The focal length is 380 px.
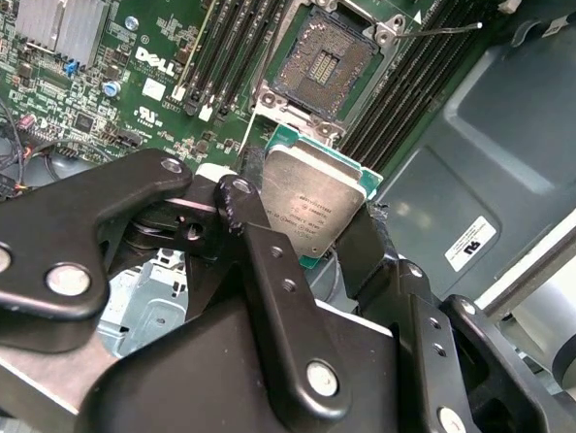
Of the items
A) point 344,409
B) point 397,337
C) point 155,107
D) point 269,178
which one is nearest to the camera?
point 344,409

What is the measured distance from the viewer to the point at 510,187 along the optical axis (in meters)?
0.198

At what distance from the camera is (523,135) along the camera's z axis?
208mm

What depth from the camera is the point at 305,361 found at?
65 mm

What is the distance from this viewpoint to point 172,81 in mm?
258

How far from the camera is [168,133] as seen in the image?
278 millimetres

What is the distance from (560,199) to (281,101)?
0.572 ft

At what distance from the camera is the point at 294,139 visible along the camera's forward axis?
0.148 metres

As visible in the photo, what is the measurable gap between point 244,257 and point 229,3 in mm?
205

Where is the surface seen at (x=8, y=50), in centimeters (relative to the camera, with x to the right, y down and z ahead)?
(-18.0, -10.7, 24.1)

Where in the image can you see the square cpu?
(312,203)

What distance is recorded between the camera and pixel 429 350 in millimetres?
86

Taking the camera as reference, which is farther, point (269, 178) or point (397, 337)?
point (269, 178)

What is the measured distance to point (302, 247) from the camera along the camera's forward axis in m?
0.161

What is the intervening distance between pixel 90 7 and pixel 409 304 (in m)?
0.243

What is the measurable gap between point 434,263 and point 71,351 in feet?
0.666

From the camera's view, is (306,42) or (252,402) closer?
(252,402)

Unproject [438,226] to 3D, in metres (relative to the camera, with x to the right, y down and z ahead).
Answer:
(0.092, 0.006, 0.235)
